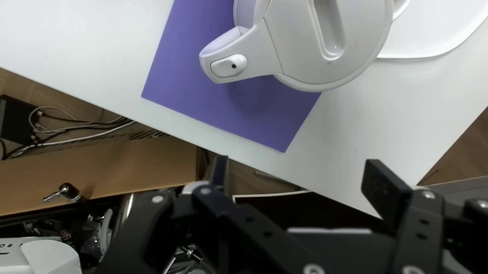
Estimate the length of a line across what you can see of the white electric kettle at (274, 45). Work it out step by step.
Actual size ~ 18.3 cm
Edge pixels: (206, 45), (382, 45)
Size in the image = 382 - 206 = 176 px
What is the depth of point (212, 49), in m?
0.272
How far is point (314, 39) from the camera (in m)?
0.237
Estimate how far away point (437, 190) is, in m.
1.536
